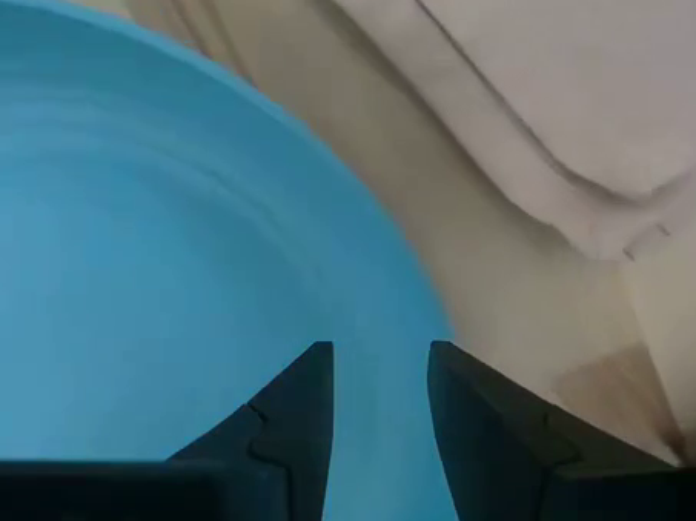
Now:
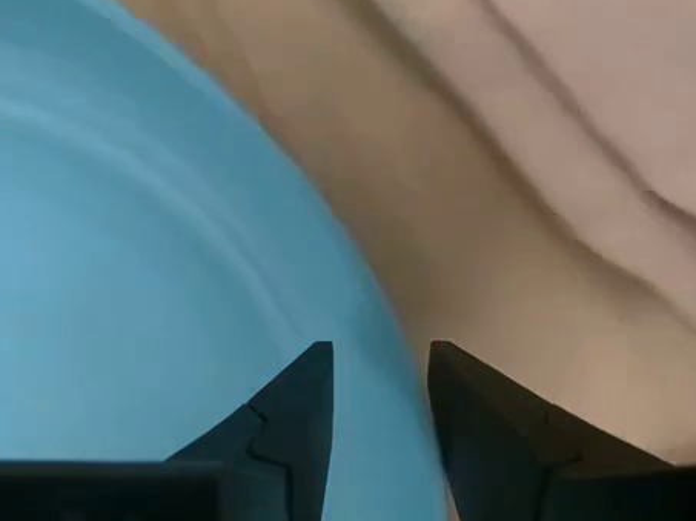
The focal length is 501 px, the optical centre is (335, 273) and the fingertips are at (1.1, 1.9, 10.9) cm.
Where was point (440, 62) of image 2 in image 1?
[399, 61]
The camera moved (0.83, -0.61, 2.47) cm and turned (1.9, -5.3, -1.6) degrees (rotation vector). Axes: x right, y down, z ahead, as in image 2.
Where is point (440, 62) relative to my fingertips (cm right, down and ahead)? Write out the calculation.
In image 1: (399, 61)
Lens distortion: small
Without the rotation = (399, 61) rotated by (-1.9, 5.3, 1.6) degrees = (451, 79)
Shift in y = 79 - 62 = 17 px
Pixels from centre = 79 - 273 = -194 px
Depth = (focal length * move down - pixels from centre * move ahead) / shift = (501 * (-0.61) - (-194) * 2.47) / 17 = (-305.61 - (-479.18)) / 17 = 173.57 / 17 = 10.2 cm
Right of the camera = (x - centre x) * depth / focal length = (440 - 335) * 10.2 / 501 = 2.1 cm
Down from the camera = (y - centre y) * depth / focal length = (62 - 273) * 10.2 / 501 = -4.3 cm
From the fingertips = (right, down, depth) - fingertips = (2.1, -4.3, 10.2) - (1.1, 1.9, 10.9) = (1.0, -6.2, -0.7) cm
Between the fingers? no
